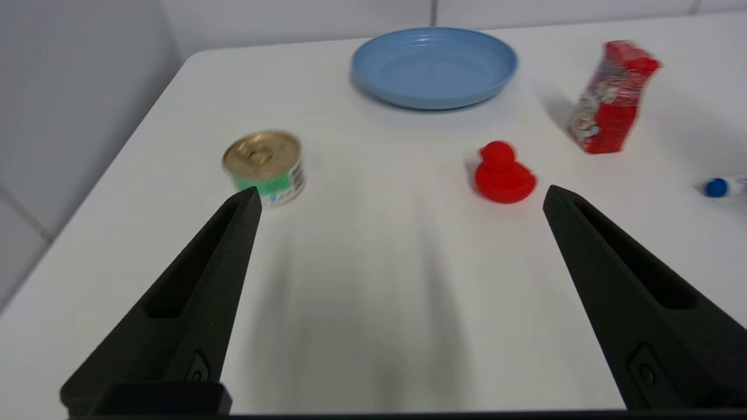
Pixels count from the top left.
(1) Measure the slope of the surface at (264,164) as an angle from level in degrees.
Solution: 1
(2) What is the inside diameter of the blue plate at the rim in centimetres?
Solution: 18.3
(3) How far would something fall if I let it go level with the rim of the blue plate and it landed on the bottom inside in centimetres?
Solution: 2.1
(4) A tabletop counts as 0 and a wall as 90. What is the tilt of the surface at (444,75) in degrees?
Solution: 1
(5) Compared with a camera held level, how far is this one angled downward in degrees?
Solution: 45
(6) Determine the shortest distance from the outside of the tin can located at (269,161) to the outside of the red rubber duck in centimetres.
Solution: 14.3
